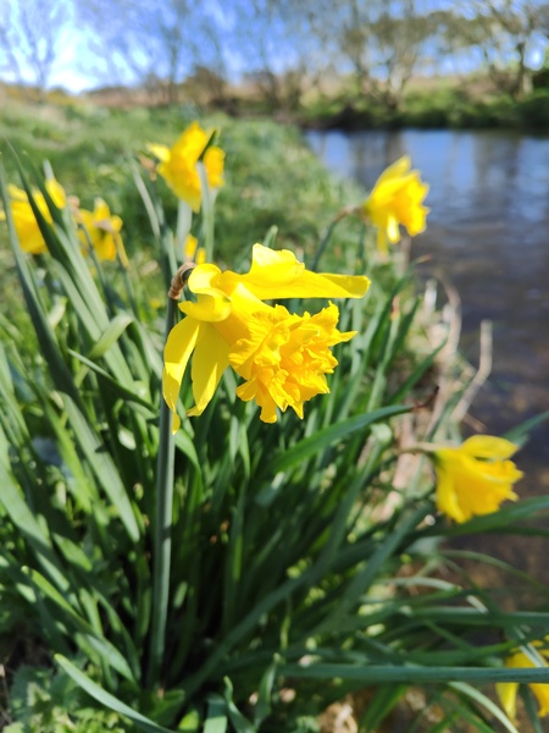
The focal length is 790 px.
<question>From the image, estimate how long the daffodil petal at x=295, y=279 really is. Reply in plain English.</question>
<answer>Around 4.4 centimetres, longest side.</answer>
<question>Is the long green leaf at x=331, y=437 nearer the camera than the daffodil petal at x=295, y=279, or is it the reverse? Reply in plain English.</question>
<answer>the daffodil petal</answer>
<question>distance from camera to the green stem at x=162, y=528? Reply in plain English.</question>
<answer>It's roughly 32.7 centimetres from the lens.</answer>
